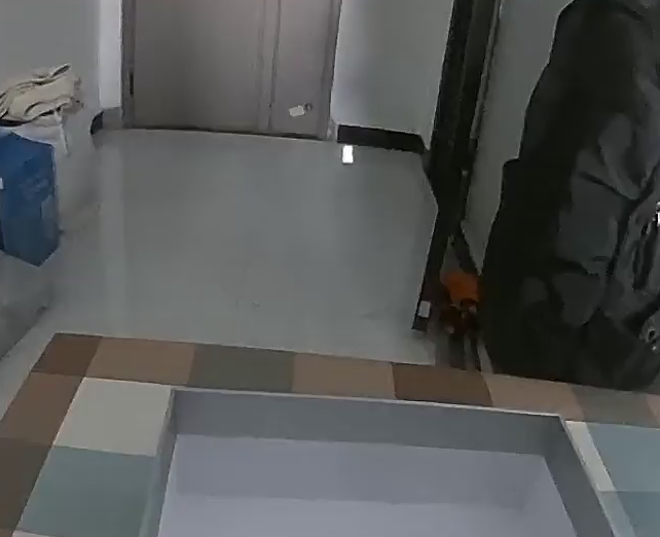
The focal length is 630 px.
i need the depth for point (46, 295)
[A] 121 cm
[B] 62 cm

[A] 121 cm

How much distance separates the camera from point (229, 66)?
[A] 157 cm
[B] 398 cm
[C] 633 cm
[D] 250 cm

[D] 250 cm

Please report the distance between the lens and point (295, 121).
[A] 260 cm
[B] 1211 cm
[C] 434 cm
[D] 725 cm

[A] 260 cm

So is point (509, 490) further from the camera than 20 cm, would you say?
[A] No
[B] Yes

[B] Yes

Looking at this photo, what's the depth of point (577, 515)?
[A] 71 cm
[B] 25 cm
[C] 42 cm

[B] 25 cm

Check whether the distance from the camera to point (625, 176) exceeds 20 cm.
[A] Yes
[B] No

[A] Yes

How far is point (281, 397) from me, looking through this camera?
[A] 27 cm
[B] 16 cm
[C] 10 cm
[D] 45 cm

[A] 27 cm

